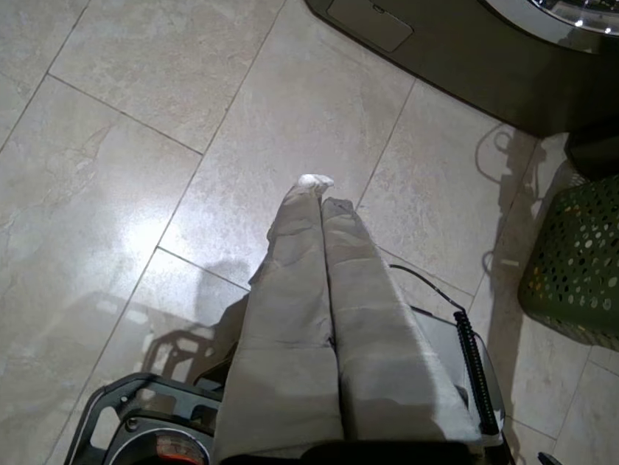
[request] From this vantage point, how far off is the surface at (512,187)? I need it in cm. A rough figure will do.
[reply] 117 cm
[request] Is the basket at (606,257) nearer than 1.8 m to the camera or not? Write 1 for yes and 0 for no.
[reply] 1
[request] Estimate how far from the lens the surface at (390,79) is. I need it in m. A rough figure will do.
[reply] 1.11 m
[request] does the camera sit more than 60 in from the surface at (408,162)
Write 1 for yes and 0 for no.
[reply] 0
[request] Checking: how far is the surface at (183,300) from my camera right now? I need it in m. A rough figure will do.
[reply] 0.97 m
